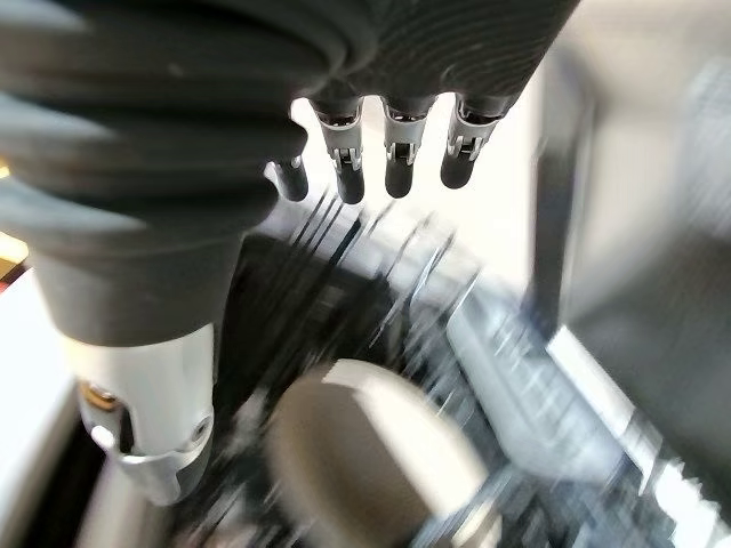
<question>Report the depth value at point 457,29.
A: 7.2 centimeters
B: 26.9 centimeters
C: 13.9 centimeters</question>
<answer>A</answer>
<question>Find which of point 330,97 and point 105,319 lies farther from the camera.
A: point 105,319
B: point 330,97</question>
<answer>B</answer>
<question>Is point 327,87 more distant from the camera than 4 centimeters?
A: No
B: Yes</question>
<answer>B</answer>
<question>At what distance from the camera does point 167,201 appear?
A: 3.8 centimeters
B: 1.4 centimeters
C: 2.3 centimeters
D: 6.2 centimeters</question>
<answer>D</answer>
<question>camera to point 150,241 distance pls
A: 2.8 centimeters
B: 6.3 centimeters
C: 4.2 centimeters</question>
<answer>B</answer>
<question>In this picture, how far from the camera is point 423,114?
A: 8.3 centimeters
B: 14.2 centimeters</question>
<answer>B</answer>
